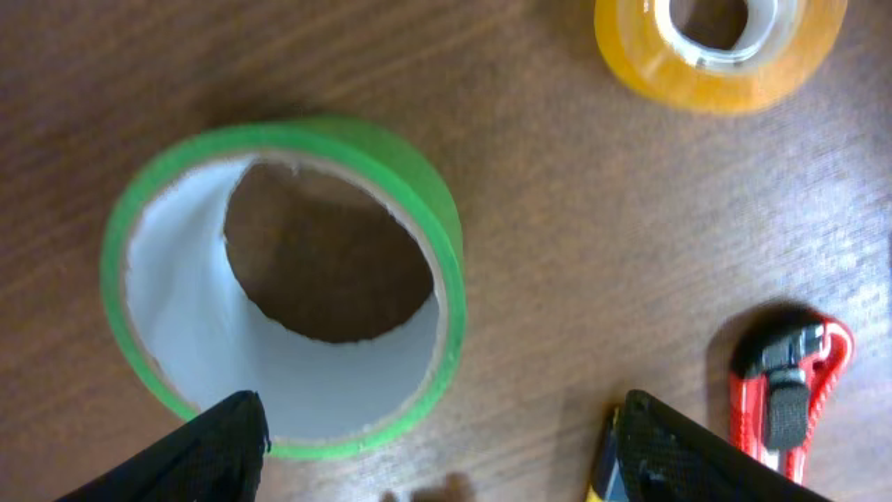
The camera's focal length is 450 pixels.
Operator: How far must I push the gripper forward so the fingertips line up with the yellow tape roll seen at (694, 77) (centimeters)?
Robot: roughly 5.7 cm
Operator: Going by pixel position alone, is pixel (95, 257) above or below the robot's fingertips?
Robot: above
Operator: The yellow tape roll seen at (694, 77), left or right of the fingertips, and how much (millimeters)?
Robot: 67 mm to the right
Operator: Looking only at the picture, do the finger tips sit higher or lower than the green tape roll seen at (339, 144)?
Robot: lower
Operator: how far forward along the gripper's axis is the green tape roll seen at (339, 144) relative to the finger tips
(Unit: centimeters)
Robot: roughly 2.7 cm
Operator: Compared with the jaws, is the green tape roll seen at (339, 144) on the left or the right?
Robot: left
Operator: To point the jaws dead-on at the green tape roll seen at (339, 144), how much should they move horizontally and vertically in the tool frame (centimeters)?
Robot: 2.2 cm to the left / 5.0 cm up
